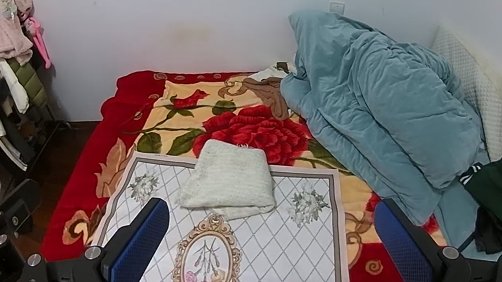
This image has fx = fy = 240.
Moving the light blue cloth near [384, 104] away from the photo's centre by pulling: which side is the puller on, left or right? right
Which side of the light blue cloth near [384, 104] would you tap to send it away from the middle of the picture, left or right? left
